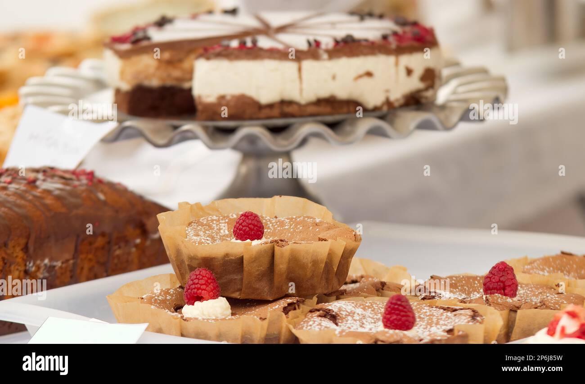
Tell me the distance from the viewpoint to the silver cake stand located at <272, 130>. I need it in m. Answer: 0.829 m
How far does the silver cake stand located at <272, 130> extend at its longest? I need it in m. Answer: 0.355 m
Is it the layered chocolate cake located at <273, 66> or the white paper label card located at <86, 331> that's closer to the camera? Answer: The white paper label card
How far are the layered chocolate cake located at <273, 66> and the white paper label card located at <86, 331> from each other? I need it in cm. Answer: 33.8 cm
